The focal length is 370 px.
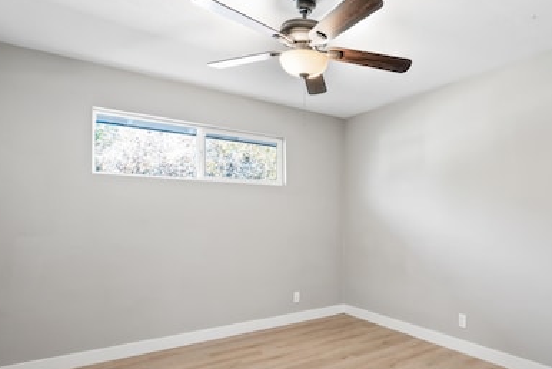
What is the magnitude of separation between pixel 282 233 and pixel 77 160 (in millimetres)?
2083

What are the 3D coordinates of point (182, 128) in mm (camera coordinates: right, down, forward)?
(-891, -548, 4053)

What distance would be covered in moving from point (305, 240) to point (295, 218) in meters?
0.32

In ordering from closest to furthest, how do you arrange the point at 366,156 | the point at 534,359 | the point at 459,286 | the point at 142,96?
the point at 534,359, the point at 459,286, the point at 142,96, the point at 366,156

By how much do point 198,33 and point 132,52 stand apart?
72 centimetres

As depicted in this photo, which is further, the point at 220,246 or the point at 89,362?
the point at 220,246

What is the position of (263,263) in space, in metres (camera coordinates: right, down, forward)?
(-0.10, 0.92, 4.24)

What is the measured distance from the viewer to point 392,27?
8.45 ft

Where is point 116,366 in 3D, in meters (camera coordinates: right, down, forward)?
(-1.30, 1.55, 3.29)

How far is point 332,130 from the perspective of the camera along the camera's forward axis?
4.87m

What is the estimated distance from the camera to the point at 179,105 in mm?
3966

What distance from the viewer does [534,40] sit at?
255 cm

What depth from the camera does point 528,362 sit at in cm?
256

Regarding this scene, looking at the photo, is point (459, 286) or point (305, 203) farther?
point (305, 203)

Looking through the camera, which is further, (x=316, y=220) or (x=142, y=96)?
(x=316, y=220)

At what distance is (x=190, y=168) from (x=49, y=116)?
1.18m

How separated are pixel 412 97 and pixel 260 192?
6.54ft

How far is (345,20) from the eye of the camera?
6.18ft

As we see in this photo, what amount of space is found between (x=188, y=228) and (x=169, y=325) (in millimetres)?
951

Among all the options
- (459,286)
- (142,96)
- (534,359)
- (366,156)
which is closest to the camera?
(534,359)

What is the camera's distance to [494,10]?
226 cm

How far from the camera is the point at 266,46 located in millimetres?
3024

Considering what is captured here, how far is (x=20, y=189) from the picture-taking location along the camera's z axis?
334cm
